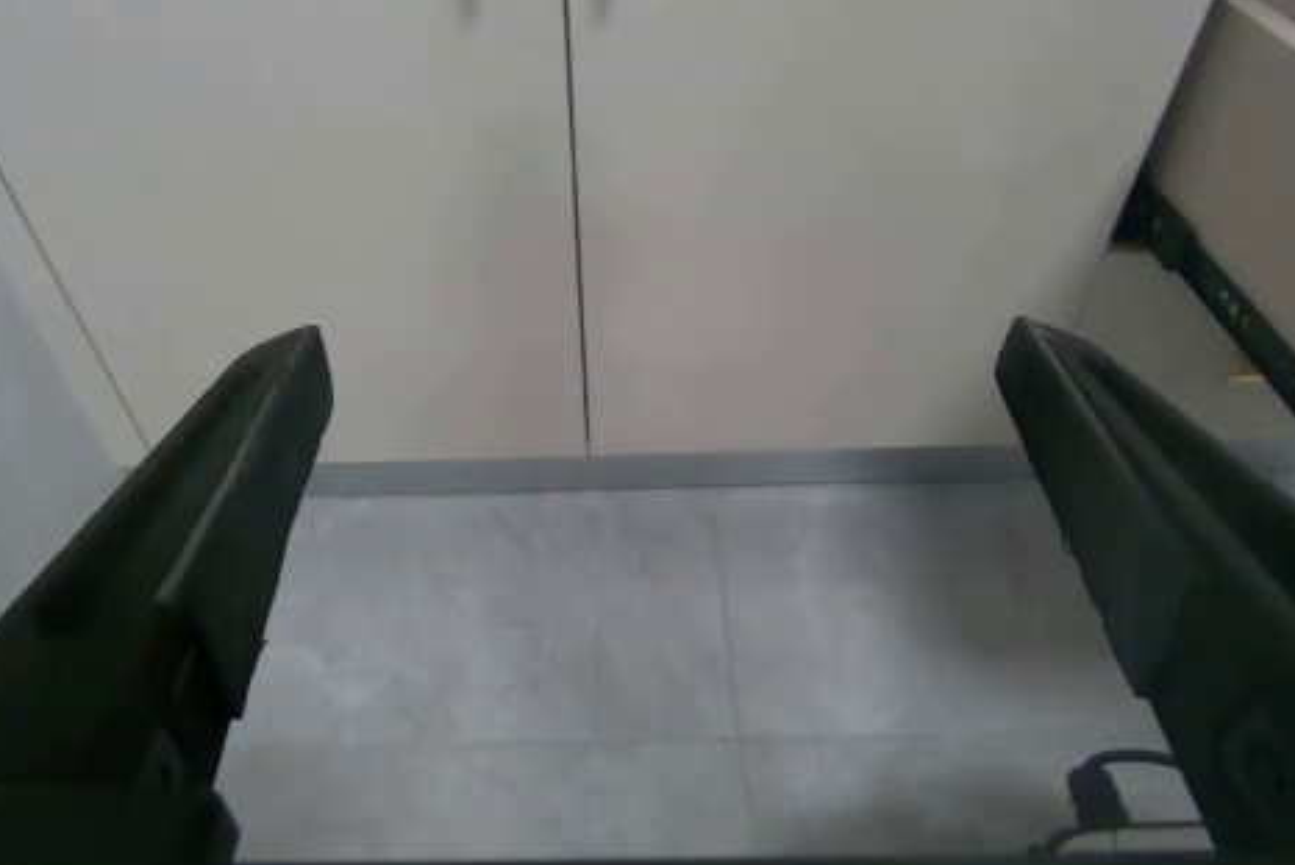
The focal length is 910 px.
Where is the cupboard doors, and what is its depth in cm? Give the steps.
Location: (829, 162)
Opposite edges: (576, 168), (1135, 168)
Span in pixels = 1135 - 576 = 559 px
Actual span ~ 41.5 cm
Depth = focal length * actual span / span in pixels = 910 * 41.5 / 559 = 67.6 cm
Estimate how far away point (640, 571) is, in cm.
92.4
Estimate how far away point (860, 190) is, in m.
0.679
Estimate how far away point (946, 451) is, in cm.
97.2
